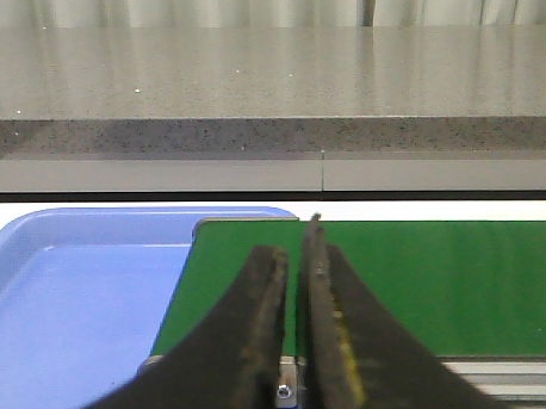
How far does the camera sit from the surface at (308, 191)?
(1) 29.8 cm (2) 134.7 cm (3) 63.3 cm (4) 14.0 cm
(3)

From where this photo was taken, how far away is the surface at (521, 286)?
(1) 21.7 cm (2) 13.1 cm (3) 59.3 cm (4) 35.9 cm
(4)

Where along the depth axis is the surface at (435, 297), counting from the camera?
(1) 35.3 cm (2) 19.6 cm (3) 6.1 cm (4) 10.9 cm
(1)

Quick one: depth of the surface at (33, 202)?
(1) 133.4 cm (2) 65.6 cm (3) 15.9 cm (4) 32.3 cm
(2)

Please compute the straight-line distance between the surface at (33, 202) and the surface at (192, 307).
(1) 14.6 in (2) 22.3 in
(1)

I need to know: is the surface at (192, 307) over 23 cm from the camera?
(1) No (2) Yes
(2)

